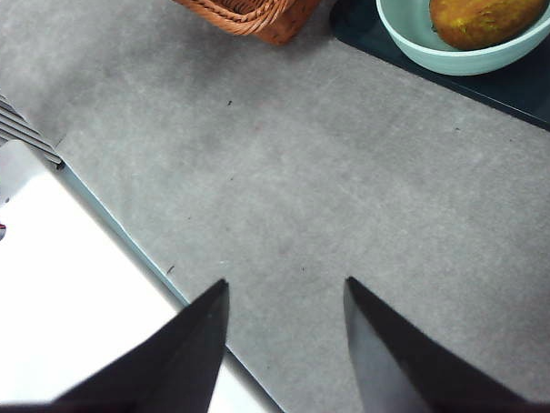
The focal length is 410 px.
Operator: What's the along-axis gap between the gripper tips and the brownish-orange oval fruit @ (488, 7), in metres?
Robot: 0.182 m
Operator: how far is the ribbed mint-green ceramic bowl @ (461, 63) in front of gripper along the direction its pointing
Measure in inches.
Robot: 6.5 in
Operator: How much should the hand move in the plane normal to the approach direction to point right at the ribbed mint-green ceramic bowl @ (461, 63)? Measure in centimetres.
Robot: 11.0 cm to the right / 5.5 cm up
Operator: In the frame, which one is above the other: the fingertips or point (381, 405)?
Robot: the fingertips
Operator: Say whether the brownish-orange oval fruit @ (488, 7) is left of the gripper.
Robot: no
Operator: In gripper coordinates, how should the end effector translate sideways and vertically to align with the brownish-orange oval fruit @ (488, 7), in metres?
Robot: 0.129 m to the right / 0.088 m up
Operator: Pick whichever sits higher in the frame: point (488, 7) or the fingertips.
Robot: point (488, 7)
